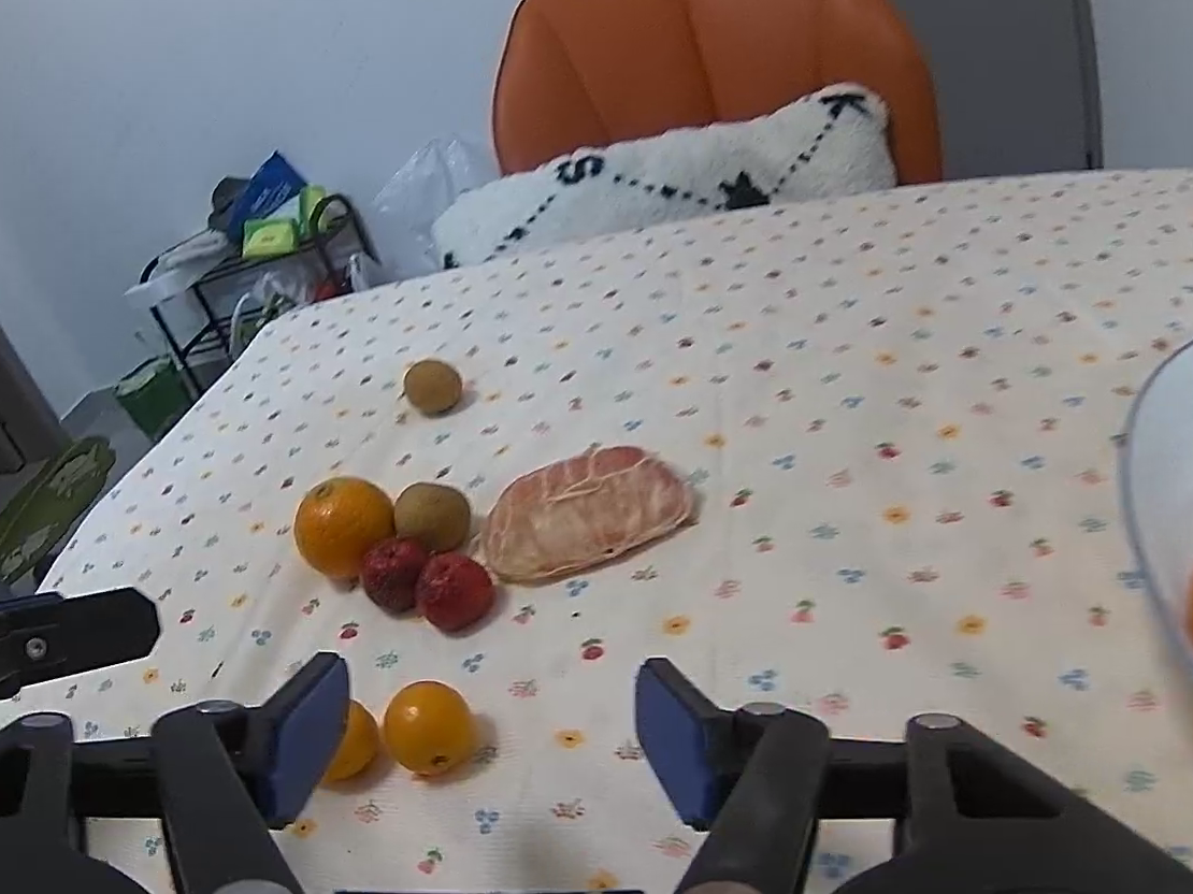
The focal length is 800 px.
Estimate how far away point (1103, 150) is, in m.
1.346
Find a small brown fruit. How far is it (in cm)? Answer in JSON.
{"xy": [434, 514], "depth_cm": 28.3}
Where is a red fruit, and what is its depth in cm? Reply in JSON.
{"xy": [458, 592], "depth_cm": 25.2}
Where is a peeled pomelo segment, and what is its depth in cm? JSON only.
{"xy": [572, 514], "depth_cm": 26.3}
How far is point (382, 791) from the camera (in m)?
0.215
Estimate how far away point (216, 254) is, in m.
1.980
